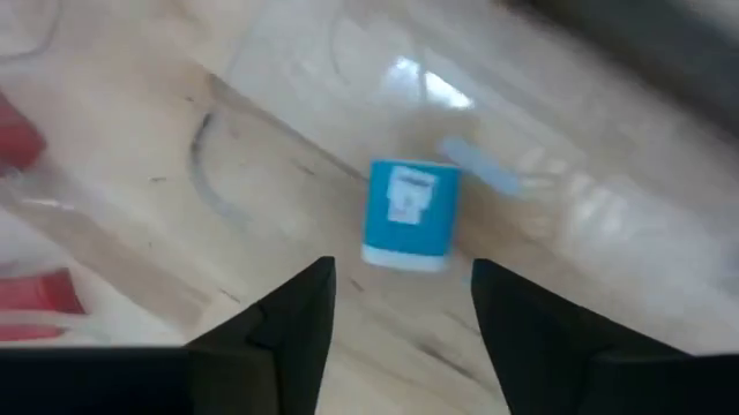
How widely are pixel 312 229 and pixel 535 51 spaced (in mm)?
124

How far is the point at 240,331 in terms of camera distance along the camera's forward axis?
0.063 metres

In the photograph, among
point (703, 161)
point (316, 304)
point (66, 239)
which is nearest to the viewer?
point (316, 304)

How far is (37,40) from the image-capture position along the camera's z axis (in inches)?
7.50

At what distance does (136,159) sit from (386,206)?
0.464 feet

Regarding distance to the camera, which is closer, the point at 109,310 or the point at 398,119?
the point at 398,119

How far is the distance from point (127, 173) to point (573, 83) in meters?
0.216

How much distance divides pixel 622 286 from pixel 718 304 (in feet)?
0.122

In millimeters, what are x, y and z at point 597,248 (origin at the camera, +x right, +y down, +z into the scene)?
(97, 17, 159)

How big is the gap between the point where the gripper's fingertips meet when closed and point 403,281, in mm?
71

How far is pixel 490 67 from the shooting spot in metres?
0.154

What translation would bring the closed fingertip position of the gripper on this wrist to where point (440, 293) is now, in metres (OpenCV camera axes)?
(0.022, 0.021, 0.067)

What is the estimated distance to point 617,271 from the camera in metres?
0.160

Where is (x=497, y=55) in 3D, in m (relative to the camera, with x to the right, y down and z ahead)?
(0.052, -0.063, 0.152)

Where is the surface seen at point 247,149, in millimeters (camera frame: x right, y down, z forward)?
(-59, -29, 180)

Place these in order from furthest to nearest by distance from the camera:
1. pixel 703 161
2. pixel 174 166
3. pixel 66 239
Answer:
pixel 66 239
pixel 174 166
pixel 703 161

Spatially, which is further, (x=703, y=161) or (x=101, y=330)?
(x=101, y=330)

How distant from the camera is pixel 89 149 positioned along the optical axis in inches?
7.75

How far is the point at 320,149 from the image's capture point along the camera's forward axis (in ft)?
0.568

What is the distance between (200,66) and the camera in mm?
177

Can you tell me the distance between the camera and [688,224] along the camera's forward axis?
5.96 inches

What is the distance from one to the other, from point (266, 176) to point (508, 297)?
132 millimetres

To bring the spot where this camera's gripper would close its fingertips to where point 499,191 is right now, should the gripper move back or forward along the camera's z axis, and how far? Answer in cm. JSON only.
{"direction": "forward", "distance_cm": 5.3}

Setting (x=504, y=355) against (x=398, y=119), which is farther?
(x=398, y=119)

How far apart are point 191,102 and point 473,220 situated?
0.146 meters

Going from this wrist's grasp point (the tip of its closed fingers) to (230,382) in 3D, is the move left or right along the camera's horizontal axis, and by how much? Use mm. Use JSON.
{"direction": "left", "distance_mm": 27}

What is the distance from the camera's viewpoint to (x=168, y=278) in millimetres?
202
